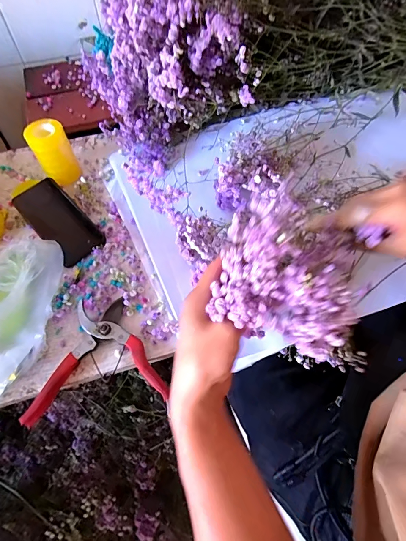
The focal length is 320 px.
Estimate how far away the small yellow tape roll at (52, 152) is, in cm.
54.2
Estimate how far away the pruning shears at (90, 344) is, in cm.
40.3
